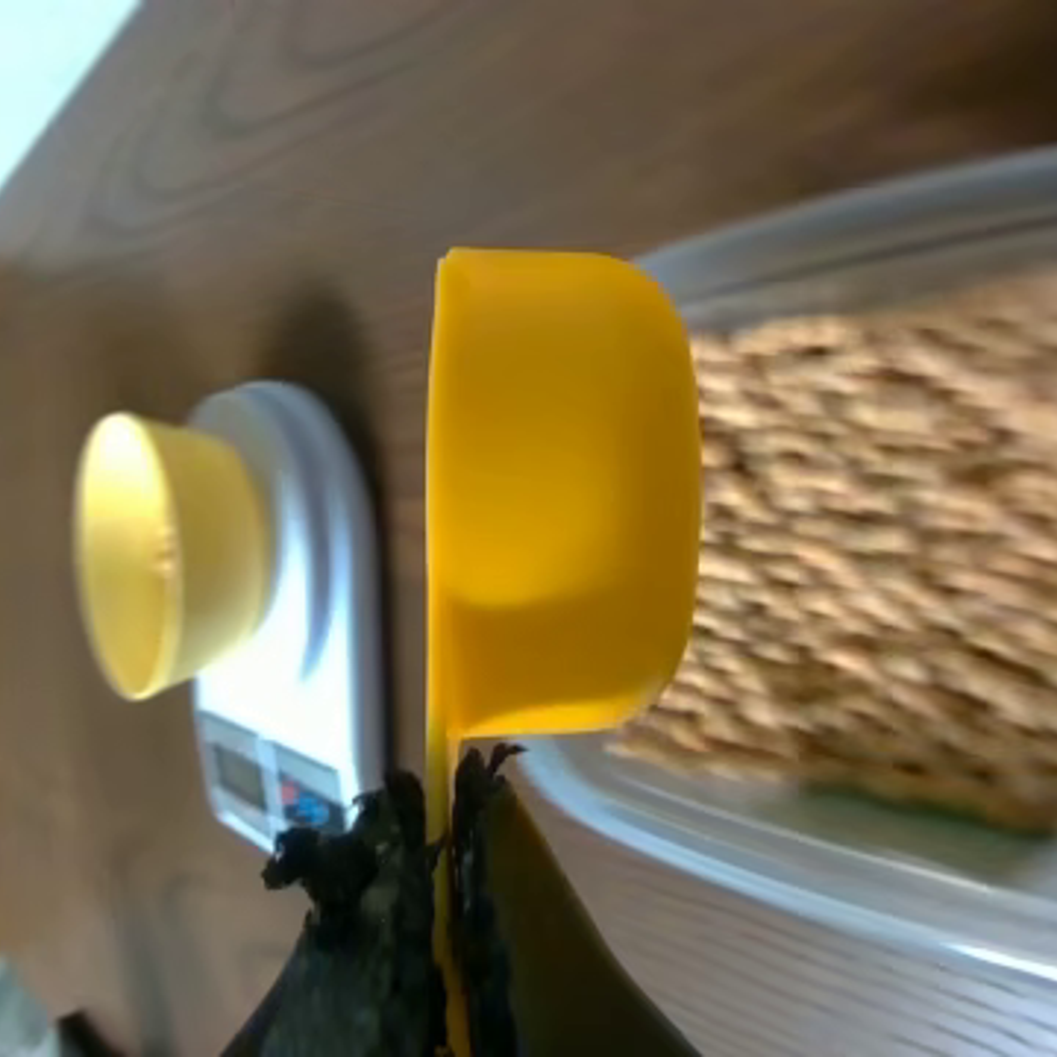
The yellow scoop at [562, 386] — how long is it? 0.055 metres
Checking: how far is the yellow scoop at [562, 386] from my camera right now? 0.102 metres
